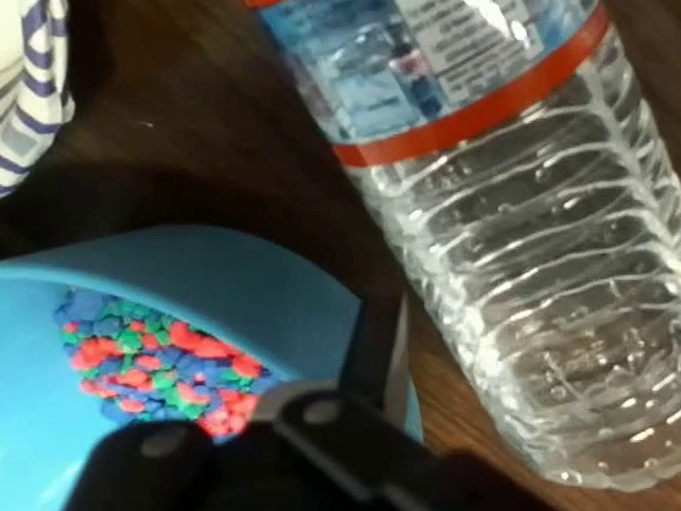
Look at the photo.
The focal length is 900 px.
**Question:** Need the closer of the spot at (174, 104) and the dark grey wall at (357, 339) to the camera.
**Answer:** not in frame

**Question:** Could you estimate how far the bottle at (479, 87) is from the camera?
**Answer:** 0.146 m

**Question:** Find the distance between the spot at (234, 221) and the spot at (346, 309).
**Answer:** 0.051 m

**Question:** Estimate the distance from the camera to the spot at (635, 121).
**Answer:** 0.155 m

